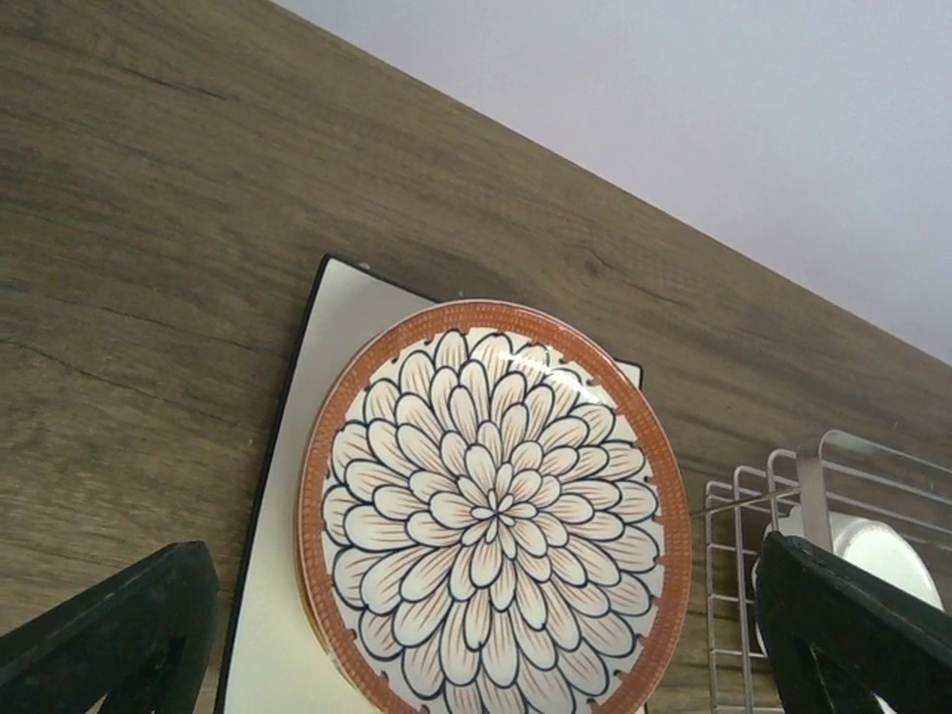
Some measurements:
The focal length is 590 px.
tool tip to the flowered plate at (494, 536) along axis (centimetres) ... 15.0
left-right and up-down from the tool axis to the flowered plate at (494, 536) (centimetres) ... 0.5 right and 12.4 down
